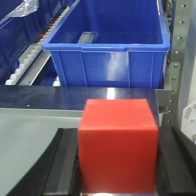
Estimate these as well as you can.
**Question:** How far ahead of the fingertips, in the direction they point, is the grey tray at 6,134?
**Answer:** 30.5 cm

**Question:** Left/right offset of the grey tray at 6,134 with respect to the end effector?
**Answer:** 23.3 cm to the left

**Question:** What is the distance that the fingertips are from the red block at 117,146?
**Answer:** 2.9 cm

